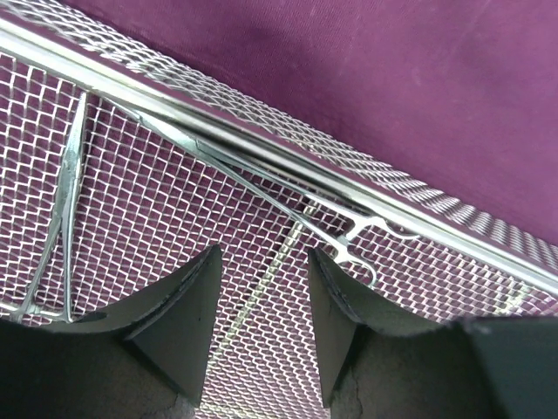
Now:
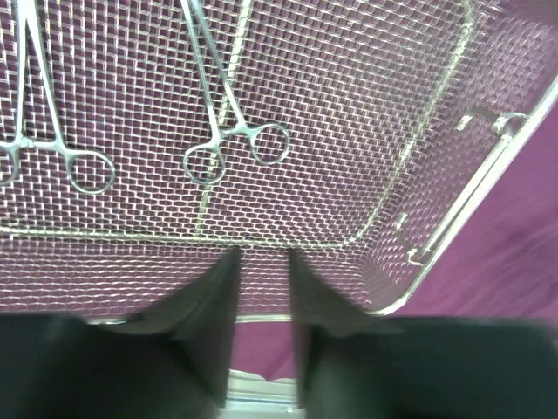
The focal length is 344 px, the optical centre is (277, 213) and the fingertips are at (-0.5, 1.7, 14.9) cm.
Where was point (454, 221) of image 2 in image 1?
out of view
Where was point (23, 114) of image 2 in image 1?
[37, 286]
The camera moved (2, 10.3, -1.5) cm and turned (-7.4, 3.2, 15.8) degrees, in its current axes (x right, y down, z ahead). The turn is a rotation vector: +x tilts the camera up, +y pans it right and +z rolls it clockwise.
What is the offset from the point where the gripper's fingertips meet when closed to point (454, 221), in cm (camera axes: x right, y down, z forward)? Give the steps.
Same point in image 1: out of view, so can't triangulate
Depth by eye ≈ 24.1 cm
Right of the camera ≈ 12.6 cm
Down from the camera ≈ 0.6 cm
Offset = (right, down, depth) - fingertips = (12.6, 0.6, 24.1) - (-0.5, 1.7, 14.9) = (13.1, -1.1, 9.2) cm
Is that point where the fingertips would close? no
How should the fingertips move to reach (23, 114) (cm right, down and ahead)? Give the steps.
Same point in image 1: (37, 286)
Lens distortion: small
With the camera's turn undone = (37, 286) rotated by (7.4, -3.2, -15.8) degrees = (39, 308)
Shift in y = 308 - 114 = 194 px
Pixels from centre = 308 - 213 = 95 px
Depth = (focal length · move down - pixels from centre · move ahead) / shift = (344 · 10.3 - 95 · (-1.5)) / 194 = (3543.2 - (-142.5)) / 194 = 3685.7 / 194 = 19.0 cm
Right of the camera ≈ -14.2 cm
Down from the camera ≈ -5.5 cm
Offset = (right, down, depth) - fingertips = (-14.2, -5.5, 19.0) - (-0.5, 1.7, 14.9) = (-13.7, -7.2, 4.1) cm
Is that point where the fingertips would close? no
